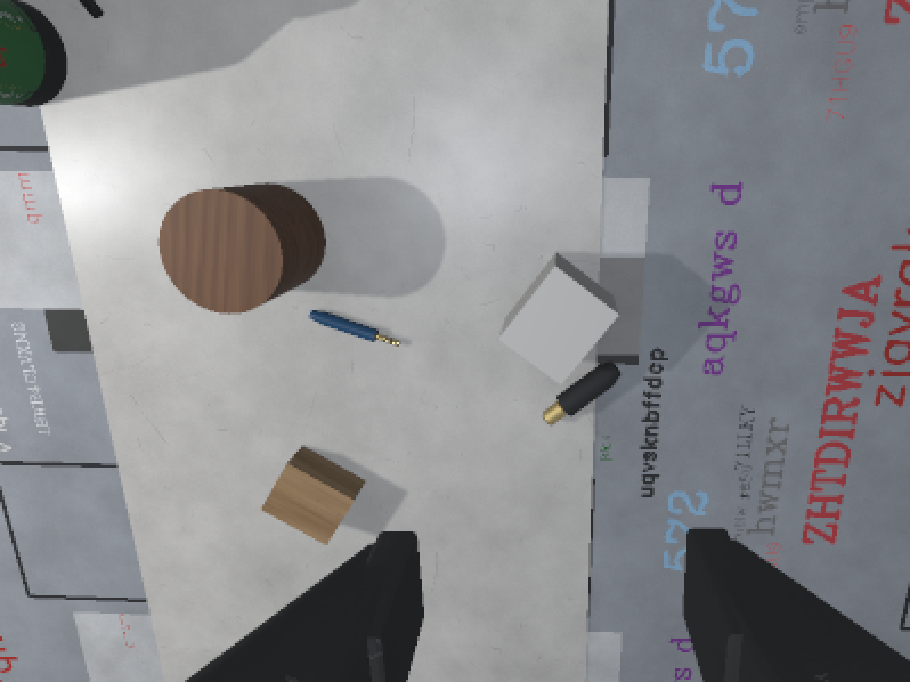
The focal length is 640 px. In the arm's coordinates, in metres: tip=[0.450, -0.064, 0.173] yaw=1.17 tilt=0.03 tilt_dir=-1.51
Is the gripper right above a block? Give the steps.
Block: pixel (559, 318)
Where the gripper would land: (560, 280)
Gap right in the picture ≈ -0.001 m
Gap up in the picture ≈ -0.019 m
Picture right, in the arm's axes = (cos(yaw), sin(yaw)) = (cos(1.17), sin(1.17)) = (0.390, 0.921)
Picture up, in the arm's axes = (-sin(yaw), cos(yaw)) = (-0.921, 0.390)
Move = gap right * picture right + gap up * picture up = -0.001 * (0.390, 0.921) + (-0.019) * (-0.921, 0.390) = (0.017, -0.008) m
Target = tip + move = (0.450, -0.064) + (0.017, -0.008) = (0.467, -0.072) m
Distance to move = sqrt(0.017^2 + (-0.008)^2) = 0.019 m
Lined up (within 0.02 m)? 0.019 < 0.02, so yes
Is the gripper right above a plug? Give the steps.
Plug: pixel (582, 393)
Where the gripper would land: (560, 280)
Gap right in the picture ≈ 0.011 m
Gap up in the picture ≈ -0.070 m
Picture right, in the arm's axes = (cos(yaw), sin(yaw)) = (cos(1.17), sin(1.17)) = (0.390, 0.921)
Picture up, in the arm's axes = (-sin(yaw), cos(yaw)) = (-0.921, 0.390)
Move = gap right * picture right + gap up * picture up = 0.011 * (0.390, 0.921) + (-0.070) * (-0.921, 0.390) = (0.069, -0.017) m
Target = tip + move = (0.450, -0.064) + (0.069, -0.017) = (0.519, -0.081) m
Distance to move = sqrt(0.069^2 + (-0.017)^2) = 0.071 m
Lined up (within 0.02 m)? 0.071 >= 0.02, so no
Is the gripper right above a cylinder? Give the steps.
Cylinder: pixel (240, 245)
Where the gripper would land: (560, 280)
Gap right in the picture ≈ -0.148 m
Gap up in the picture ≈ 0.021 m
Picture right, in the arm's axes = (cos(yaw), sin(yaw)) = (cos(1.17), sin(1.17)) = (0.390, 0.921)
Picture up, in the arm's axes = (-sin(yaw), cos(yaw)) = (-0.921, 0.390)
Move = gap right * picture right + gap up * picture up = -0.148 * (0.390, 0.921) + 0.021 * (-0.921, 0.390) = (-0.077, -0.128) m
Target = tip + move = (0.450, -0.064) + (-0.077, -0.128) = (0.373, -0.192) m
Distance to move = sqrt((-0.077)^2 + (-0.128)^2) = 0.149 m
Lined up (within 0.02 m)? 0.149 >= 0.02, so no
